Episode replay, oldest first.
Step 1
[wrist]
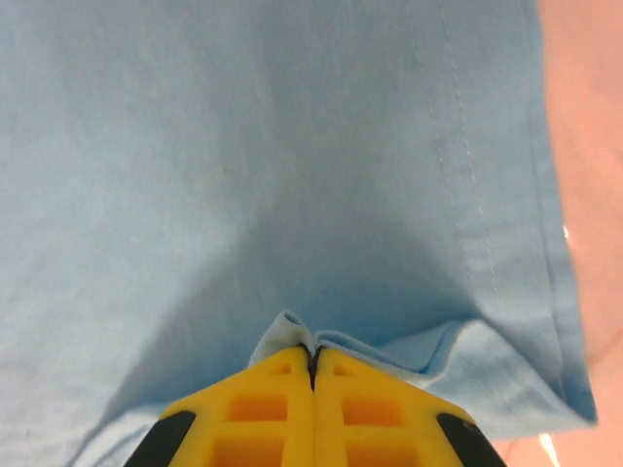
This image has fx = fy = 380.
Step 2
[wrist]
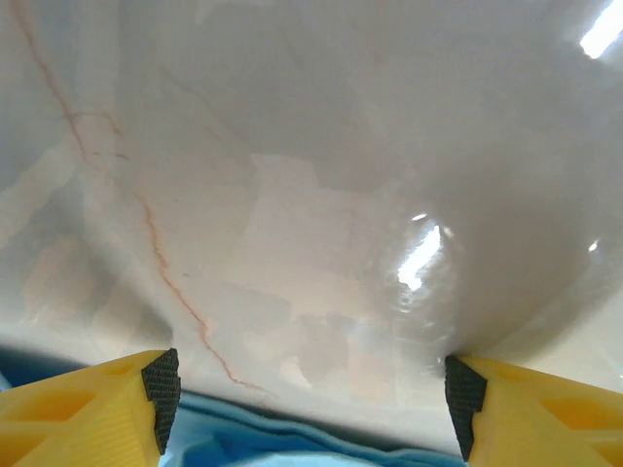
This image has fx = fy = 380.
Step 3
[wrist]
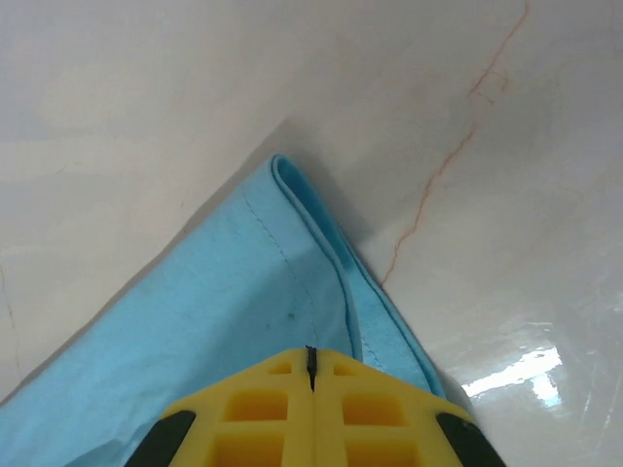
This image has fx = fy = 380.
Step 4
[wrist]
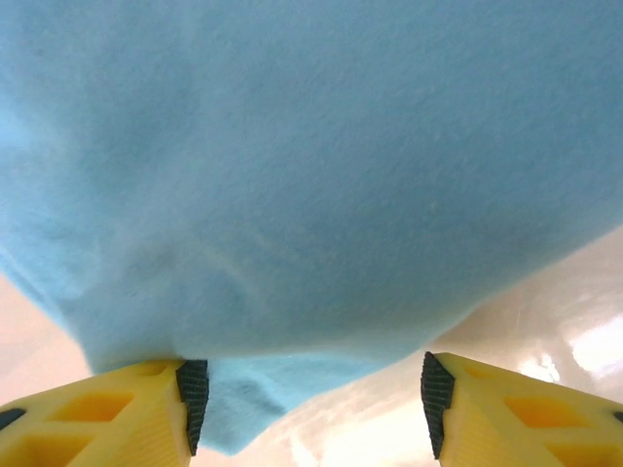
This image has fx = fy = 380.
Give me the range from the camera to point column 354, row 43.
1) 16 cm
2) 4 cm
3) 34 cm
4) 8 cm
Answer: 4
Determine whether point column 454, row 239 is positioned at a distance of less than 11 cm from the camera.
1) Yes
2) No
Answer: 1
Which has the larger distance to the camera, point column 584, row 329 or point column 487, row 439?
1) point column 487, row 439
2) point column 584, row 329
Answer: 2
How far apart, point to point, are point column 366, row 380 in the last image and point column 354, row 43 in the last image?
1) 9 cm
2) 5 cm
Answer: 1
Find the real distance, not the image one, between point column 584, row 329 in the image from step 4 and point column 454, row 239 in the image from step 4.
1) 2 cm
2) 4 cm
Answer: 2
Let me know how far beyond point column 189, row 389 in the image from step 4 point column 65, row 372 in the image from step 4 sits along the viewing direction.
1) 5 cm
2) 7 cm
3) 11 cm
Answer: 1
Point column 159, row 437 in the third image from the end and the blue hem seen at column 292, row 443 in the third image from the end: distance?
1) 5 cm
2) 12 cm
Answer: 1
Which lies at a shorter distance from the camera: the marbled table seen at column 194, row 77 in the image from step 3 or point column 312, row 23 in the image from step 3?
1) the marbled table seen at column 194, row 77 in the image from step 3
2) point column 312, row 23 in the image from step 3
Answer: 2
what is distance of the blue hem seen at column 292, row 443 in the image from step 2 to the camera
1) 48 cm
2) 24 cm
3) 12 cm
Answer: 3
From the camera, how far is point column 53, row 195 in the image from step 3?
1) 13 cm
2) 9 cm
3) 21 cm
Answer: 3
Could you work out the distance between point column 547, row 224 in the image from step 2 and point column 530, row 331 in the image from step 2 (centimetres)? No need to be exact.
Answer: 3 cm
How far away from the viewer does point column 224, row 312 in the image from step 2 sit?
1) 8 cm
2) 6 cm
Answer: 1
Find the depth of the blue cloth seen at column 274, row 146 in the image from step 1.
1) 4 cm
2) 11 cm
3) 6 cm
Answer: 2
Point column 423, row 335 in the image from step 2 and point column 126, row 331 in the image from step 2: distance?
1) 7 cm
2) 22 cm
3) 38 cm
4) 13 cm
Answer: 1
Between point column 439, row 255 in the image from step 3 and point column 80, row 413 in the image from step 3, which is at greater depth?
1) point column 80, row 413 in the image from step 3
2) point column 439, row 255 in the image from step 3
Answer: 1
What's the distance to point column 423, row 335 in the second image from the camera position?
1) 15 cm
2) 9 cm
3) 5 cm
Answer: 2
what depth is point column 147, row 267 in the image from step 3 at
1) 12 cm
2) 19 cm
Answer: 2
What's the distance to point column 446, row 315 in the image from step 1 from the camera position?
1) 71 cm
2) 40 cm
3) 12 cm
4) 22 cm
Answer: 3
